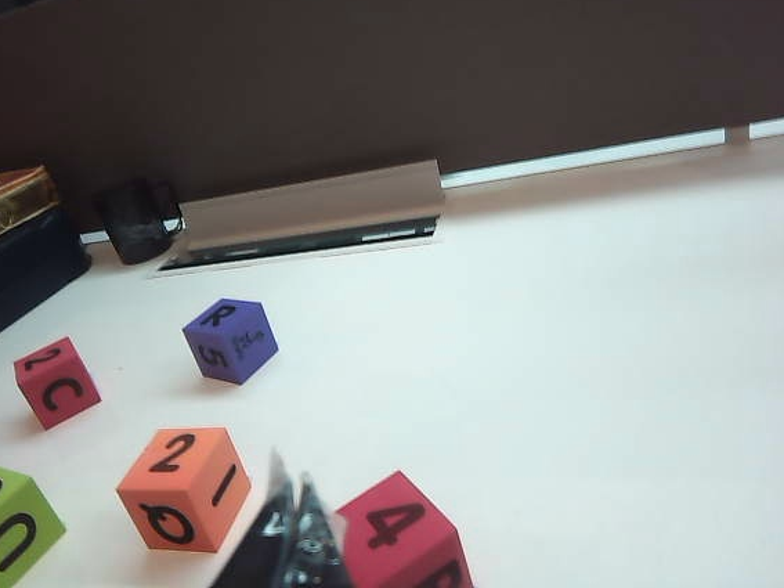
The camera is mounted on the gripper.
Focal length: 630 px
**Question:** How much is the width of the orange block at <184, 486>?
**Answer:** about 3.2 in

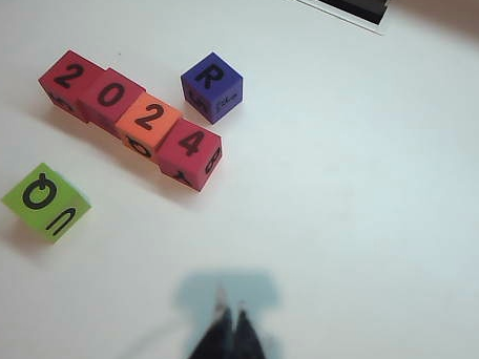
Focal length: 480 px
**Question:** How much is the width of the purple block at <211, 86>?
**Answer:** about 2.7 in

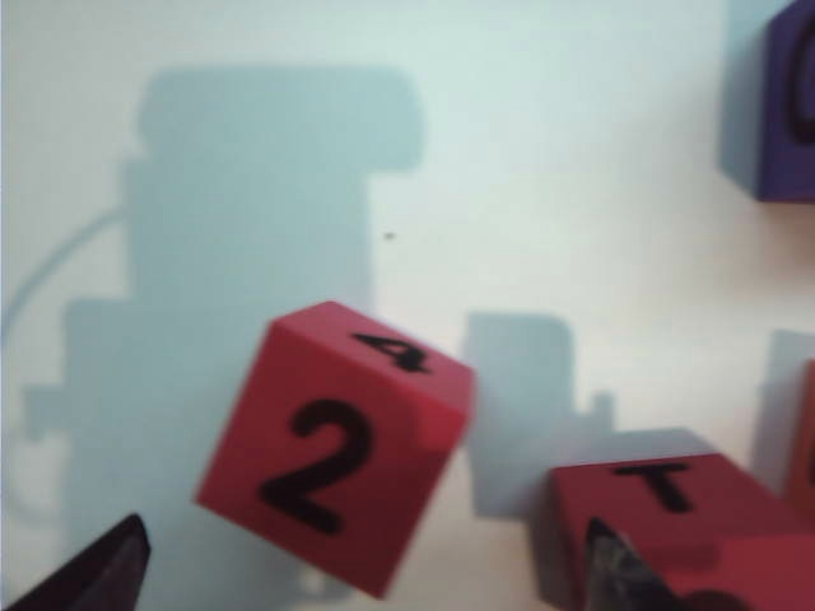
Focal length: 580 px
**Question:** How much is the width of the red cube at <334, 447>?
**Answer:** about 2.0 in

